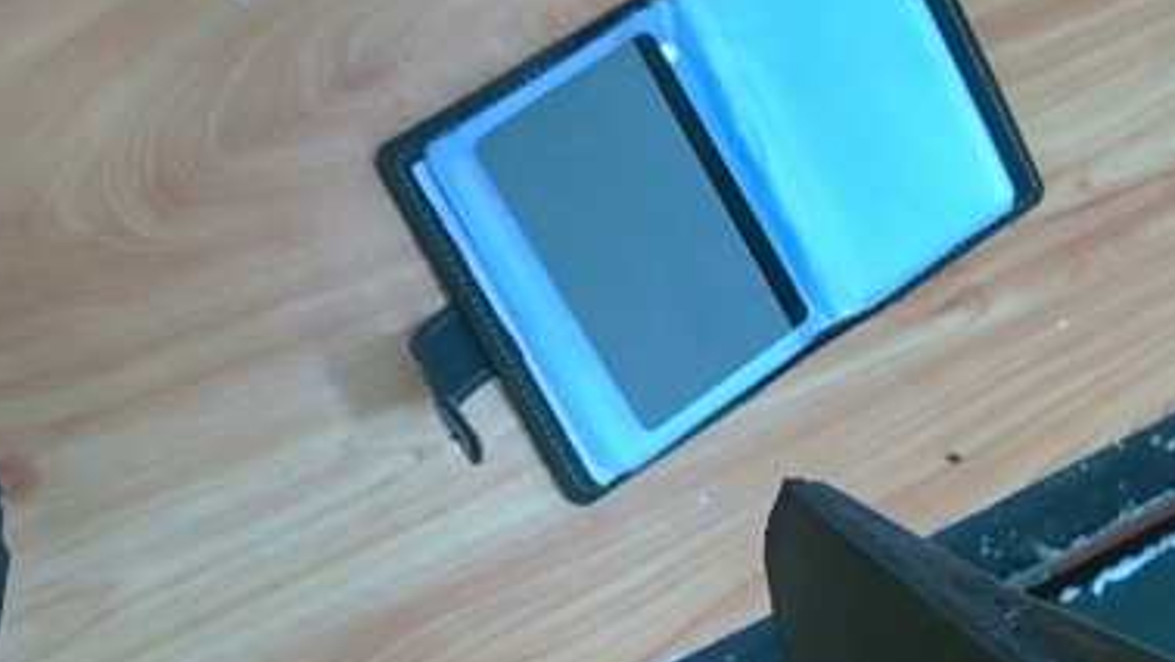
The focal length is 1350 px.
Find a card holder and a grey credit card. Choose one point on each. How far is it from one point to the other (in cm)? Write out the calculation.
Card holder: pixel (744, 156), depth ≈ 33.9 cm
Grey credit card: pixel (607, 166), depth ≈ 33.0 cm
Offset across the image ≈ 3.6 cm
Depth offset = 33.9 − 33.0 = 0.9 cm
Straight-line distance = √(offset across the image² + depth offset²) = √(3.6² + 0.9²) = 3.7 cm
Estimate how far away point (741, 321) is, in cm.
34.1
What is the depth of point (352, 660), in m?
0.335
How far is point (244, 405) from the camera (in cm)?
32.2
